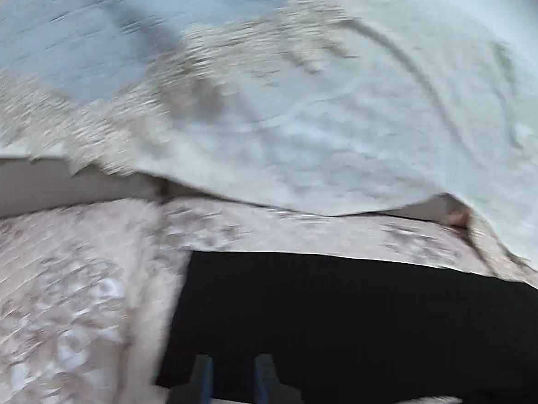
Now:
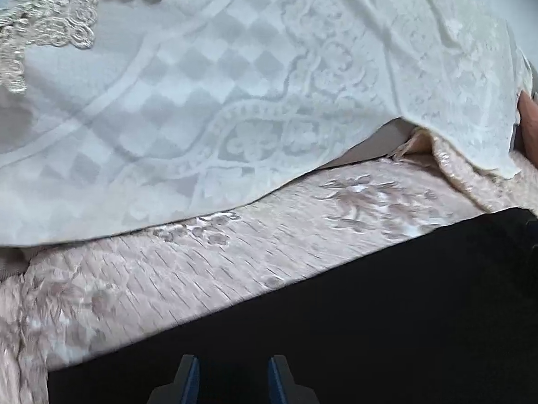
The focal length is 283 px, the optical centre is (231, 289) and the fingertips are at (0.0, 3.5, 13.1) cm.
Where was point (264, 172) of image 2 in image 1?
[348, 200]
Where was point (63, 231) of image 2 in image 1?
[215, 187]
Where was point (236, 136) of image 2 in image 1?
[339, 173]
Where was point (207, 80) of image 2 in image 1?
[333, 133]
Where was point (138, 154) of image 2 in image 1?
[280, 161]
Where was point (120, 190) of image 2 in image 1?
[262, 177]
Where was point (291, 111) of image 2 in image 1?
[377, 169]
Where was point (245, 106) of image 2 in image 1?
[350, 156]
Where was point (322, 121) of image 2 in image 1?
[395, 181]
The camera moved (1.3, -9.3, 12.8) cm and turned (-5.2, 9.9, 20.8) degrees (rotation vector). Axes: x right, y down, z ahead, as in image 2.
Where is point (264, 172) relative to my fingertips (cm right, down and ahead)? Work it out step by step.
Same point in image 1: (348, 200)
Lens distortion: too large to triangulate
Depth ≈ 25.2 cm
Right of the camera ≈ 3.1 cm
Down from the camera ≈ -11.2 cm
From the fingertips = (right, down, depth) - fingertips = (3.1, -11.2, 25.2) - (0.0, 3.5, 13.1) = (3.1, -14.7, 12.1) cm
Is that point where the fingertips would close? no
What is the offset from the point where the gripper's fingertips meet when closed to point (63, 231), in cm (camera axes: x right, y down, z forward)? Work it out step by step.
Same point in image 1: (215, 187)
Lens distortion: too large to triangulate
Depth ≈ 22.1 cm
Right of the camera ≈ -15.3 cm
Down from the camera ≈ -5.2 cm
From the fingertips = (right, down, depth) - fingertips = (-15.3, -5.2, 22.1) - (0.0, 3.5, 13.1) = (-15.3, -8.7, 9.0) cm
Is that point where the fingertips would close? no
